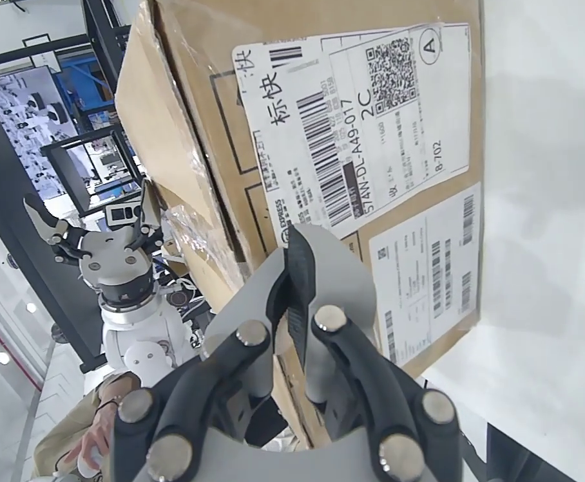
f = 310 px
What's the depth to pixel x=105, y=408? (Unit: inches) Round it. 32
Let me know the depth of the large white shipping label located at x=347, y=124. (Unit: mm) 129
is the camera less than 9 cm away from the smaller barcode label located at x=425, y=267 No.
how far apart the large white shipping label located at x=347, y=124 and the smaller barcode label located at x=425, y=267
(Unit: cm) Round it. 10
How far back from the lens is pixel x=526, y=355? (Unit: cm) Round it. 22
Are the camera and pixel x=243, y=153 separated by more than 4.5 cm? Yes.
